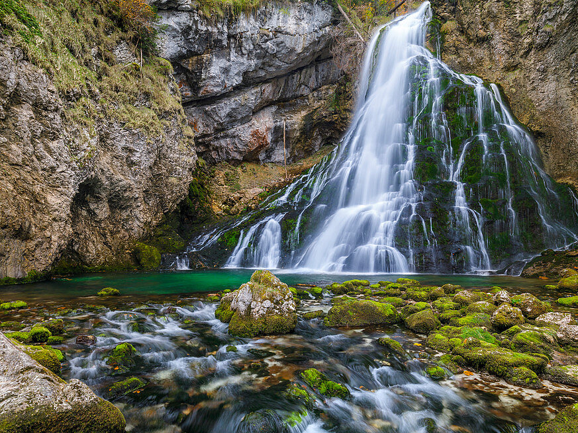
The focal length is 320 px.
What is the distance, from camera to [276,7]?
20.4m

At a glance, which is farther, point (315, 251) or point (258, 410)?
point (315, 251)

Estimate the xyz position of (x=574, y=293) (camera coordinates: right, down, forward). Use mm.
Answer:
(7552, 2052, 7784)

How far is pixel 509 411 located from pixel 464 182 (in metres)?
13.4

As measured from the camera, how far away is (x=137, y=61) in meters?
15.9

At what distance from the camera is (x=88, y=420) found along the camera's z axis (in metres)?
2.79

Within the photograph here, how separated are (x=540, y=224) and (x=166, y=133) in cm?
1742

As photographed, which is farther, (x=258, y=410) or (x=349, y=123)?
(x=349, y=123)

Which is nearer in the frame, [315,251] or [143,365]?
[143,365]

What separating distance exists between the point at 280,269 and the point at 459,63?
754 inches

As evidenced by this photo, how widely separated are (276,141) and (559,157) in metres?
17.4

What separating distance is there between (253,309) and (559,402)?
14.9 ft

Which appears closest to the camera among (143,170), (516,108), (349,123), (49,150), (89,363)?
(89,363)

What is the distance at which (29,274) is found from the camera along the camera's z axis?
35.5 feet

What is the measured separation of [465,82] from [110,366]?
69.8 ft

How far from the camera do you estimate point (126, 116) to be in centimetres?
1405

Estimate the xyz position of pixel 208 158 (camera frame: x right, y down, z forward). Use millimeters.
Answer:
(-5525, -4017, 23417)

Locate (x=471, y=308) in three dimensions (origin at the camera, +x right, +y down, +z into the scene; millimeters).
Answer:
(3592, 1815, 5960)

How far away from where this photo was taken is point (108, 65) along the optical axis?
1418cm

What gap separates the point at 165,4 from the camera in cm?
1826

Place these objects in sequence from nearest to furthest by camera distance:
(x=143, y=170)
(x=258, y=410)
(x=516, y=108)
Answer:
(x=258, y=410)
(x=143, y=170)
(x=516, y=108)

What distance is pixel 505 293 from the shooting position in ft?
21.0

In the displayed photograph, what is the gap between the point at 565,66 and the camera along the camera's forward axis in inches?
619
